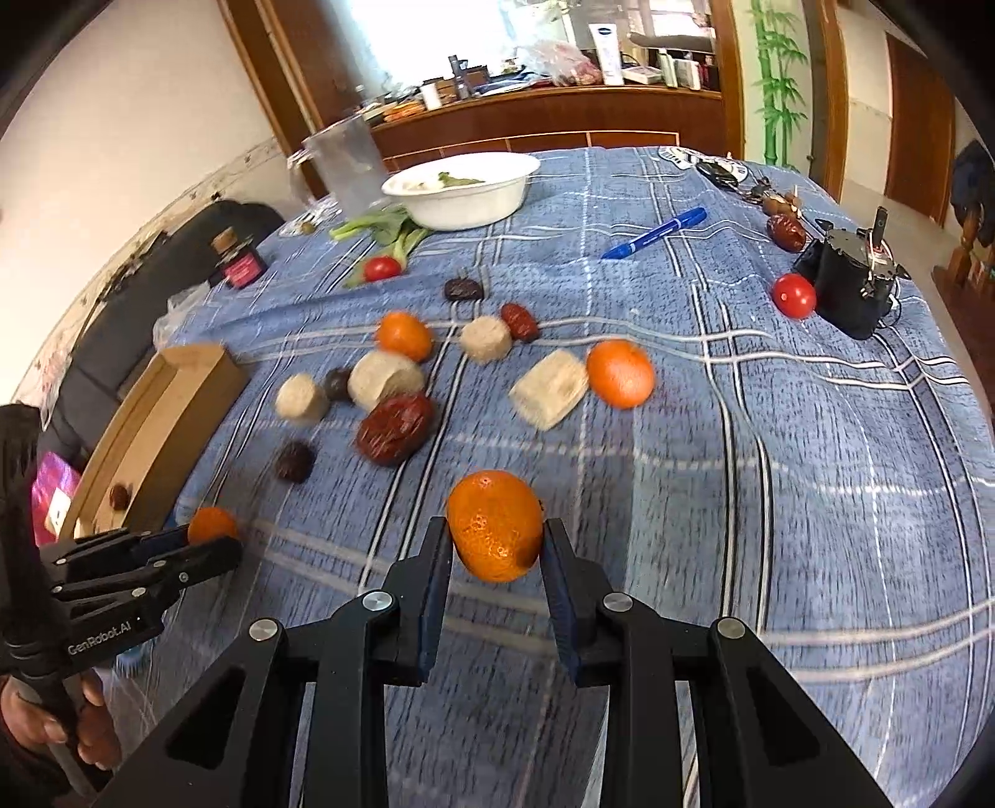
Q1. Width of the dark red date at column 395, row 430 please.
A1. 3 centimeters

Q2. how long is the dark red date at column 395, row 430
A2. 4 centimeters

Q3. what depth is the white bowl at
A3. 29 centimeters

